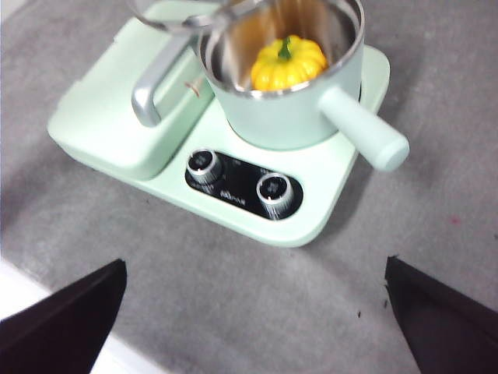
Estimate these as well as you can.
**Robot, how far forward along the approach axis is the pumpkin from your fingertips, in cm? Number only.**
26.6

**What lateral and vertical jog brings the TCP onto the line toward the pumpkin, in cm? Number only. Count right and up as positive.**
3.3, 5.8

